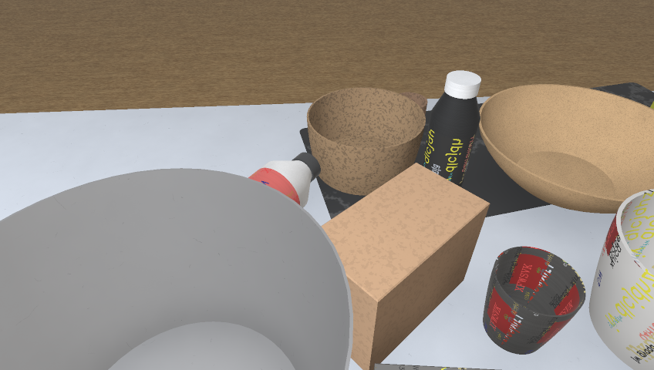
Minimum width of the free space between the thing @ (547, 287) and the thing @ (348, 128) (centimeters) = 14
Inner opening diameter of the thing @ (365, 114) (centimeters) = 12
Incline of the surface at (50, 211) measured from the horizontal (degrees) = 86
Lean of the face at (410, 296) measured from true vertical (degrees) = 0
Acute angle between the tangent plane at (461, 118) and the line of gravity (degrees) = 22
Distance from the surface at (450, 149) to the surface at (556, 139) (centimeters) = 18
